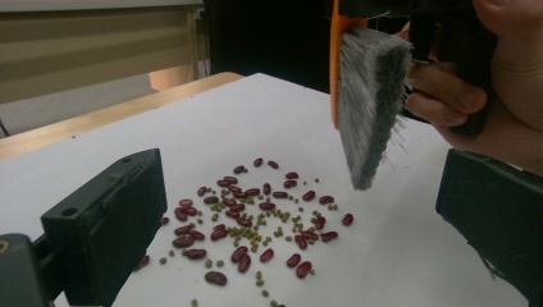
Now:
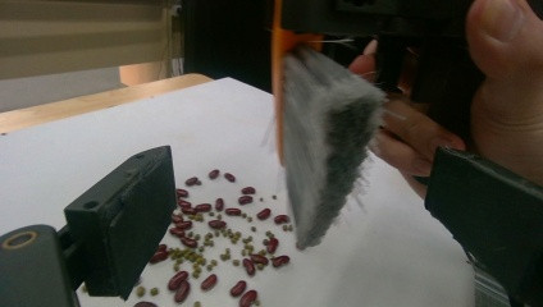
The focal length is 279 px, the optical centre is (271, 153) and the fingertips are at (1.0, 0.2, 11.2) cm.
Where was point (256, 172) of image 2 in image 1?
[297, 158]
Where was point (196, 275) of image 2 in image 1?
[254, 250]
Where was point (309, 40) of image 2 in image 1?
[359, 20]
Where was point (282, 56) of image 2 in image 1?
[339, 35]
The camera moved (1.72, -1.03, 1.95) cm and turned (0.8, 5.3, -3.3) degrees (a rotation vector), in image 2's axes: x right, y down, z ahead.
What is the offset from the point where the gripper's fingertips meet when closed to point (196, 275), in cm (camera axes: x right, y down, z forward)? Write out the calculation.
In image 1: (254, 250)
Lens distortion: small
With the camera's turn undone = (254, 250) rotated by (-0.8, -5.3, 3.3) degrees = (222, 254)
Disparity in x = 222 − 196 = 26 px
Pixels from centre = 222 − 271 = -49 px
Depth = (focal length × move right − pixels from centre × move ahead) / disparity = (279 × 1.72 − (-49) × 1.95) / 26 = (479.88 − (-95.55)) / 26 = 575.43 / 26 = 22.1 cm
Right of the camera = (x − centre x) × depth / focal length = (196 − 271) × 22.1 / 279 = -5.9 cm
Down from the camera = (y − centre y) × depth / focal length = (275 − 153) × 22.1 / 279 = 9.7 cm
Offset = (right, down, depth) − fingertips = (-5.9, 9.7, 22.1) − (1.0, 0.2, 11.2) = (-6.9, 9.5, 10.9) cm
Is that point where the fingertips would close? no
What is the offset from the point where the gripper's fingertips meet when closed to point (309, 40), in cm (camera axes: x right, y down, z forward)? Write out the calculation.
In image 1: (359, 20)
Lens distortion: small
With the camera's turn undone = (359, 20) rotated by (-0.8, -5.3, 3.3) degrees = (338, 32)
Disparity in x = 338 − 309 = 29 px
Pixels from centre = 338 − 271 = 67 px
Depth = (focal length × move right − pixels from centre × move ahead) / disparity = (279 × 1.72 − 67 × 1.95) / 29 = (479.88 − 130.65) / 29 = 349.23 / 29 = 12.0 cm
Right of the camera = (x − centre x) × depth / focal length = (309 − 271) × 12.0 / 279 = 1.6 cm
Down from the camera = (y − centre y) × depth / focal length = (40 − 153) × 12.0 / 279 = -4.9 cm
Offset = (right, down, depth) − fingertips = (1.6, -4.9, 12.0) − (1.0, 0.2, 11.2) = (0.6, -5.1, 0.8) cm
Is that point where the fingertips would close? no
